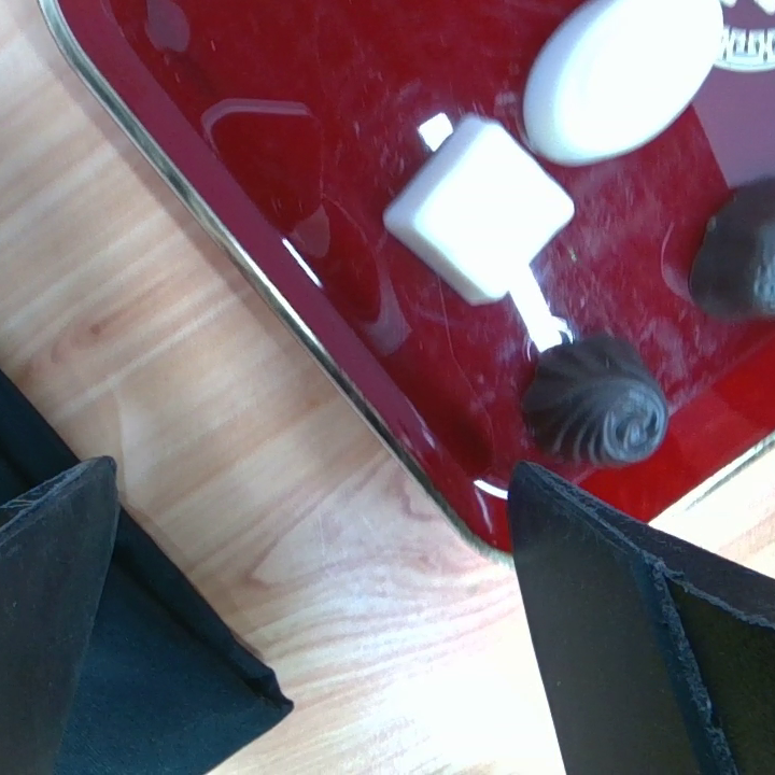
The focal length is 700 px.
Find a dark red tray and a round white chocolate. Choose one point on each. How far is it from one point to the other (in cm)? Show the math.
Dark red tray: pixel (273, 98), depth ~ 13.2 cm
Round white chocolate: pixel (628, 57), depth ~ 12.6 cm
Difference in the image plane ~ 6.5 cm
Depth difference = 13.2 - 12.6 = 0.6 cm
Distance = sqrt(difference in the image plane**2 + depth difference**2) = sqrt(6.5**2 + 0.6**2) = 6.5 cm
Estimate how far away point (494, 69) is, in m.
0.135
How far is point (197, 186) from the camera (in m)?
0.134
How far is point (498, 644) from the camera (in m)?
0.178
